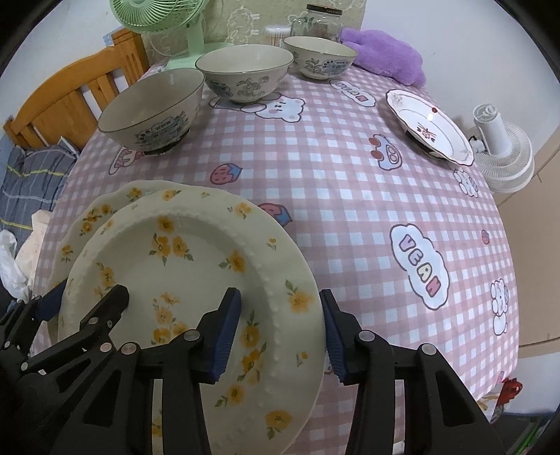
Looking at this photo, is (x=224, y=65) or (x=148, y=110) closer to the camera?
(x=148, y=110)

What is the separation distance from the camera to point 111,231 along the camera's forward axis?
0.439 feet

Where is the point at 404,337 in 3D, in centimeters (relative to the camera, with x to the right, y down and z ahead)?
(11.2, 8.6, 15.3)

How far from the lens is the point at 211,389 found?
106 millimetres

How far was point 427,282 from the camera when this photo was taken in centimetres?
17.3

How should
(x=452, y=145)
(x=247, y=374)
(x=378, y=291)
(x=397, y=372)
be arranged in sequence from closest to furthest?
(x=397, y=372)
(x=247, y=374)
(x=378, y=291)
(x=452, y=145)

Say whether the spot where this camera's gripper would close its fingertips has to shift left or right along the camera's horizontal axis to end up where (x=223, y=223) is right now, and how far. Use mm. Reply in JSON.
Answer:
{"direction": "left", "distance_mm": 34}

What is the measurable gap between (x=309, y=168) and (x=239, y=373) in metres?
0.193

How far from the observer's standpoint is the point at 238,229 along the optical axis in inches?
4.91

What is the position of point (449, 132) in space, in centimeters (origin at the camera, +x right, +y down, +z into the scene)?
(31.0, -19.5, 26.2)

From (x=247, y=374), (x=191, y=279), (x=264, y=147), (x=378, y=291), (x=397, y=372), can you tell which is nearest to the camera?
(x=397, y=372)

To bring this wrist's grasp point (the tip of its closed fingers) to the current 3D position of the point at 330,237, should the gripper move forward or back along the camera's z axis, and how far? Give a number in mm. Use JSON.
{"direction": "forward", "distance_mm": 56}

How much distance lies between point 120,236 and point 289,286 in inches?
5.18

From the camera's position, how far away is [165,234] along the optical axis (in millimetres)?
141

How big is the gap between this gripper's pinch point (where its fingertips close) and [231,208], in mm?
64

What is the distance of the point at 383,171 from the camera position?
8.71 inches

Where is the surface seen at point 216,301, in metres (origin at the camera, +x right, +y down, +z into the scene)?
(-0.040, 0.040, 0.133)

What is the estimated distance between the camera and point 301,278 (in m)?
0.110

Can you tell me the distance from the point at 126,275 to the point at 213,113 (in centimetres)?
22.8

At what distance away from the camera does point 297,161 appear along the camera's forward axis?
0.216m

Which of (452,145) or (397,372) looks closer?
(397,372)

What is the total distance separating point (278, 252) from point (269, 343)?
0.049 meters

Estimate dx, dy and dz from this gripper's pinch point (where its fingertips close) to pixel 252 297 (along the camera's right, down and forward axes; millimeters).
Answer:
(-15, -5, -12)

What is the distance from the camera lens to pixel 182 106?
15.5cm

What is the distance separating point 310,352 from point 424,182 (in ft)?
0.819

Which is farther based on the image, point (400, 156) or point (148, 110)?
point (400, 156)

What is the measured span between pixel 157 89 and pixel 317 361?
12.33 inches
